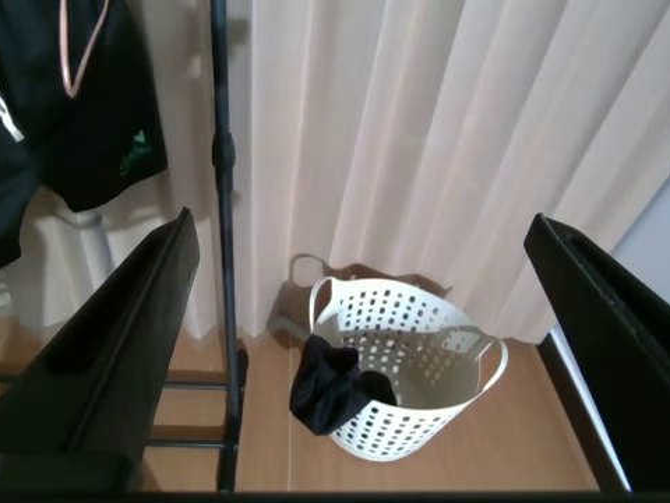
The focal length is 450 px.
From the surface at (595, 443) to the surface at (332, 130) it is 112.8cm.
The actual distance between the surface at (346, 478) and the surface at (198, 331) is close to 57.6cm.
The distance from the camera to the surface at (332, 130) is 93.7cm.
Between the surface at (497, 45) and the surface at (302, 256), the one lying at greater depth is the surface at (302, 256).
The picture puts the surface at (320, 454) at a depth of 116.6cm.
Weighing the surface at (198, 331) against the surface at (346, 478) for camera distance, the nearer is the surface at (346, 478).
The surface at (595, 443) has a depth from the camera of 126.2cm.
